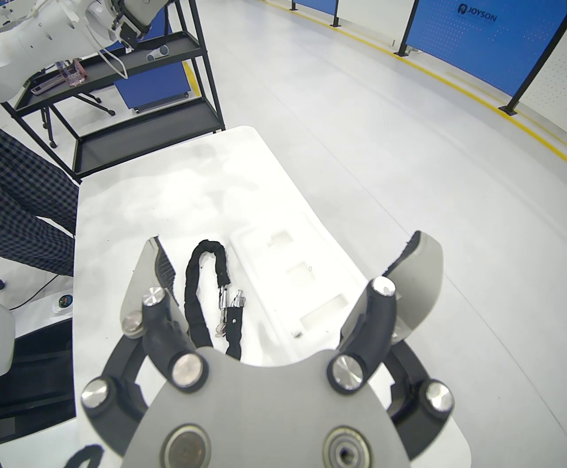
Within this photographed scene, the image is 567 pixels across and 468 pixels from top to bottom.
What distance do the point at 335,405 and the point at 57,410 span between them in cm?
99.2

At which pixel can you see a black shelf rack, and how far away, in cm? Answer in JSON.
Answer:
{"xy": [148, 131], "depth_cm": 113.4}

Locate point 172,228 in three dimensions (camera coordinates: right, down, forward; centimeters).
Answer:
(-26.1, 0.1, 53.8)

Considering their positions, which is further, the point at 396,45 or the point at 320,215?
the point at 396,45

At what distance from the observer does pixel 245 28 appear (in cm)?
317.0

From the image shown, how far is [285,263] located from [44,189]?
2.869 feet

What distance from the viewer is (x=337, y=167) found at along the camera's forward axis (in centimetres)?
145.6

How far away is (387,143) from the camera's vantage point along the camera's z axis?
1.572 meters

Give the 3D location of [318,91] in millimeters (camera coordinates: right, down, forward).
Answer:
(425, -1324, 2005)

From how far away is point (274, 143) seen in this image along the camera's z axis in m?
1.613

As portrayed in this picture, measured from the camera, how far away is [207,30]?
3.212 m

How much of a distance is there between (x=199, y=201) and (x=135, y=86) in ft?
6.618

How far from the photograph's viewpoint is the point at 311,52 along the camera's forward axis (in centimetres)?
254.1

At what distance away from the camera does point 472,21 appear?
1709 mm

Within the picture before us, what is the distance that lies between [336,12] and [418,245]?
4.584 meters

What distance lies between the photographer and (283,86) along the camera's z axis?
2076mm

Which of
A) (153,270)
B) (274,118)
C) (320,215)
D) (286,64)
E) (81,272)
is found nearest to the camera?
(153,270)

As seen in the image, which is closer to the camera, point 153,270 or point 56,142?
point 153,270
